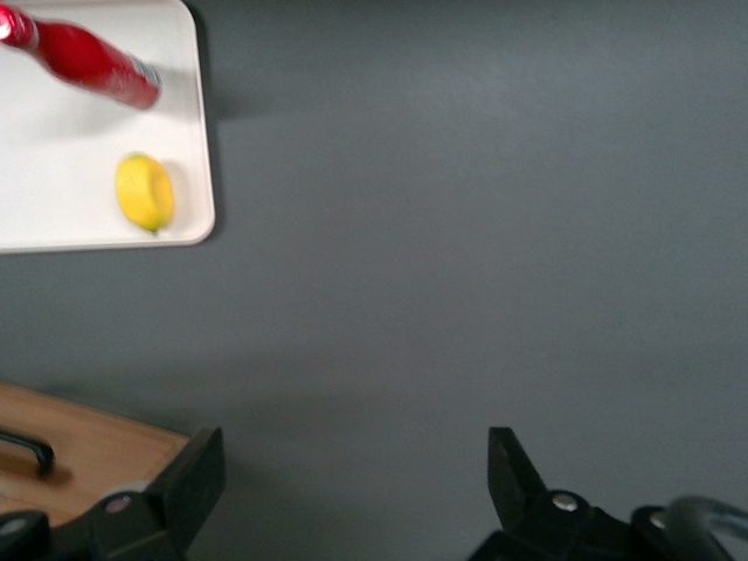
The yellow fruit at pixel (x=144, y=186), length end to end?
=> 3 inches.
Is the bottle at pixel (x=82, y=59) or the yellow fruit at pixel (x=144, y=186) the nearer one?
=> The bottle.
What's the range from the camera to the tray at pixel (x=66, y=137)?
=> 20 inches.
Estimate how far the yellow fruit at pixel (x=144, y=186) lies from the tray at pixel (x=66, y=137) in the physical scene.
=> 5 inches.
